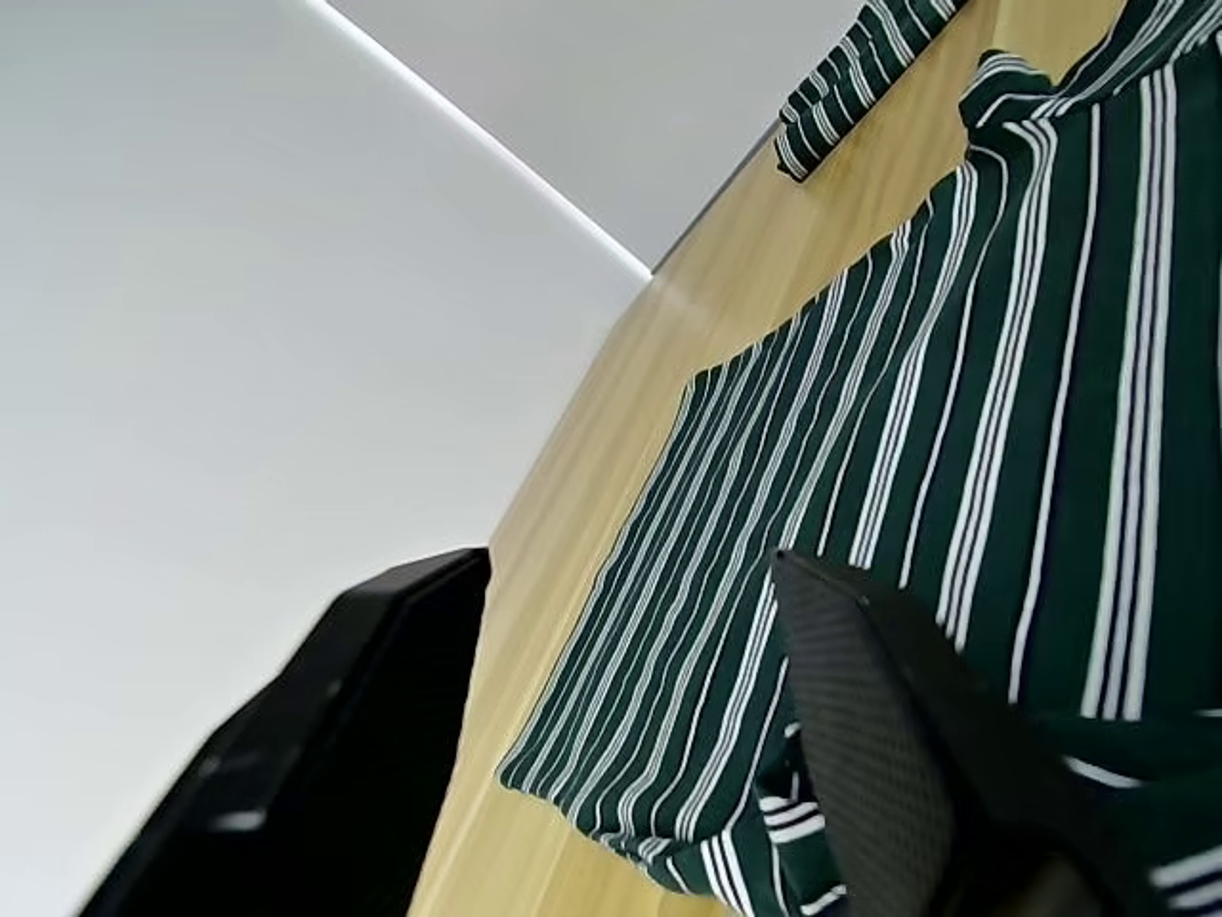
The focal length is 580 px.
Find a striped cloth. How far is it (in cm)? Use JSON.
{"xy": [892, 29], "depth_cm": 40.6}
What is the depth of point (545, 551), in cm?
57.1
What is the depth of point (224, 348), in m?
0.63
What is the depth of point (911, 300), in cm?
25.9
